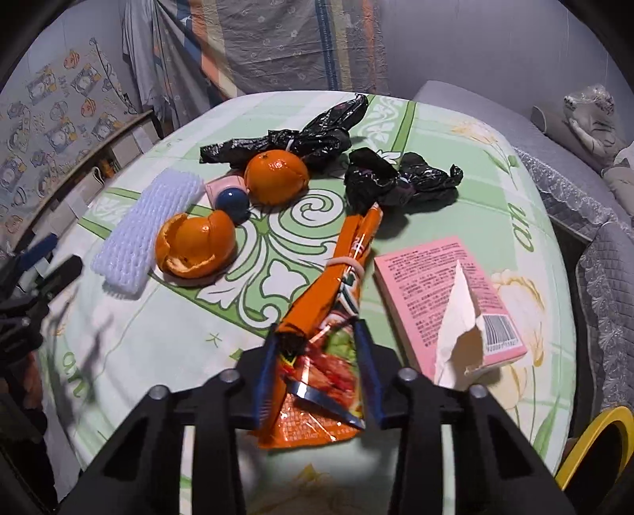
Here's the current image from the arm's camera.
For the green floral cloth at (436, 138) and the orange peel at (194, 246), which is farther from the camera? The green floral cloth
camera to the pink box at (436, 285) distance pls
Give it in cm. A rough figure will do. 13 cm
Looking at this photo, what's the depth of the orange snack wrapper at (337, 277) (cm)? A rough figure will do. 13 cm
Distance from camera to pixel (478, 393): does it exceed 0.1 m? No
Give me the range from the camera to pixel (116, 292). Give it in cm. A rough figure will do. 17 cm
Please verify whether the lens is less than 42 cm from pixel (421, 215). Yes
